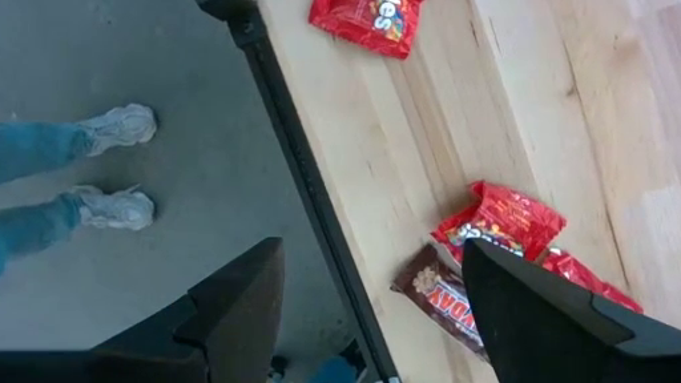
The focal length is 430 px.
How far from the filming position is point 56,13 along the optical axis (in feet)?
3.897

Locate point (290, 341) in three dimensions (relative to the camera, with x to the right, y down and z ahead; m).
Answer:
(-0.143, 0.429, 1.242)

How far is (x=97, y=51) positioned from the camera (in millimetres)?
1189

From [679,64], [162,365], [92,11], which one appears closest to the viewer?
[162,365]

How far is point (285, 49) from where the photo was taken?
30.7 cm

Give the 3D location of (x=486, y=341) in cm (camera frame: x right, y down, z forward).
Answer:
(3.2, 3.3, 9.4)

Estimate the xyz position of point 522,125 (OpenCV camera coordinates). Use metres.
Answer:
(0.126, -0.046, 0.296)

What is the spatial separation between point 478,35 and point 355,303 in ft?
0.702

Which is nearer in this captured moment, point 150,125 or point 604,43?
point 604,43

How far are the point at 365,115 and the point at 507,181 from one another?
4.37 inches

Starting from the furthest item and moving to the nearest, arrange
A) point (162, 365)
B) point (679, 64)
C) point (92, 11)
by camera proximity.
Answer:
point (92, 11) → point (679, 64) → point (162, 365)

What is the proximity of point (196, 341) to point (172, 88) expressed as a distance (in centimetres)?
123.9

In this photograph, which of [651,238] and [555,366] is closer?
[555,366]

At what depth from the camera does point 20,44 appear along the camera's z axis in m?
1.214

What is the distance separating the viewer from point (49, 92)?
1.224 metres

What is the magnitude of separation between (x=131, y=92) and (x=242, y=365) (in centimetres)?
129.0

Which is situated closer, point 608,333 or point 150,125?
point 608,333

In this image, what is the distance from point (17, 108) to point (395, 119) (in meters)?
1.363

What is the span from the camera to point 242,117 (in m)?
1.164

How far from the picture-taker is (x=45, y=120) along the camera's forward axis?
4.058ft

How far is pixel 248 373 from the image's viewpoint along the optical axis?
3.07 inches

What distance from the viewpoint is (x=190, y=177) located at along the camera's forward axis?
3.967 ft

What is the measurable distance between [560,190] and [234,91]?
99.8 centimetres
